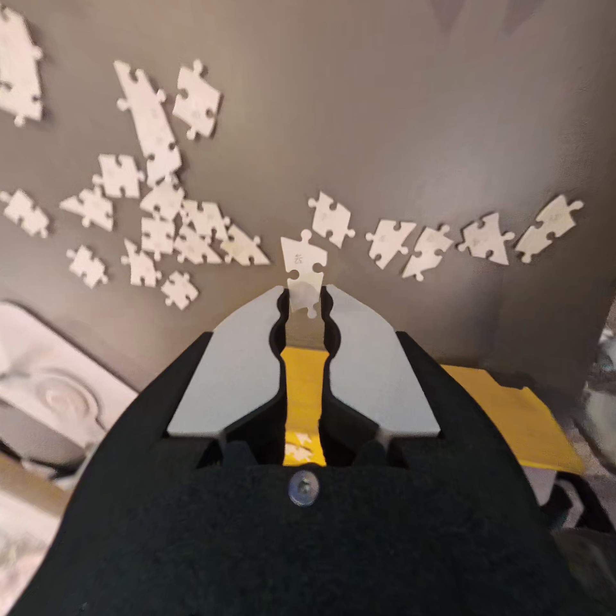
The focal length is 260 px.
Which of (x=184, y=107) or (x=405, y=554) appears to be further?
(x=184, y=107)

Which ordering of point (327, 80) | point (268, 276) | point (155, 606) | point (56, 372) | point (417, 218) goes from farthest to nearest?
point (56, 372), point (268, 276), point (417, 218), point (327, 80), point (155, 606)

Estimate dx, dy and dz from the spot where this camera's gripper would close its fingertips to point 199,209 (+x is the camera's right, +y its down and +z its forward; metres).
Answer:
(-0.084, -0.068, 0.061)

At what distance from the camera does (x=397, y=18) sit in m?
0.144

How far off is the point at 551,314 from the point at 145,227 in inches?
13.48

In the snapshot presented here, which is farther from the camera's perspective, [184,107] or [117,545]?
[184,107]

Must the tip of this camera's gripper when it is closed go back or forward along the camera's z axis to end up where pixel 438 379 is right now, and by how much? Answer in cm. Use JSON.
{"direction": "back", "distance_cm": 6.8}

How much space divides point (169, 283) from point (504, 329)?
0.979ft

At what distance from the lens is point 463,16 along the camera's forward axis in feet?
0.460

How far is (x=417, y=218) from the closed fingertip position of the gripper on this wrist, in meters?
0.110

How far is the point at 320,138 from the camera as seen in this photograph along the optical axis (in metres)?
0.173

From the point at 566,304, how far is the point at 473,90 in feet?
0.575

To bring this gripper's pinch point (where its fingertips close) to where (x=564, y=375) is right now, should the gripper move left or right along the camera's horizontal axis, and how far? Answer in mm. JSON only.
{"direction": "right", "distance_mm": 238}

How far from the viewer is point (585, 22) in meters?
0.136

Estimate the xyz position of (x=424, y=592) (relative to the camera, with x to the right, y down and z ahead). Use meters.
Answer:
(0.017, 0.042, 0.038)

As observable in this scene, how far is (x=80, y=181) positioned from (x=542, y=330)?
397mm

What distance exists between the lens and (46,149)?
0.195 metres

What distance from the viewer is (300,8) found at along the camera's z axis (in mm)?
146

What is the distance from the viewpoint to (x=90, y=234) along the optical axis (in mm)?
223

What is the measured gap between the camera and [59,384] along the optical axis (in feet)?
1.002

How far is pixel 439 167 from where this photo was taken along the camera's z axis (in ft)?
0.570

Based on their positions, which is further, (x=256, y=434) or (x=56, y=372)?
(x=56, y=372)

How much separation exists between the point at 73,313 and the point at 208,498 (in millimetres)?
313

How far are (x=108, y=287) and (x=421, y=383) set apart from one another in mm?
285

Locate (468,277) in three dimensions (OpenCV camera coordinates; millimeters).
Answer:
(128, -24, 206)

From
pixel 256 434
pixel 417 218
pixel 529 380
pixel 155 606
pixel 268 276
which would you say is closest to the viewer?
pixel 155 606

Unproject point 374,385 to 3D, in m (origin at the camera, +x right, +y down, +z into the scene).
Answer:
(0.019, 0.022, 0.074)
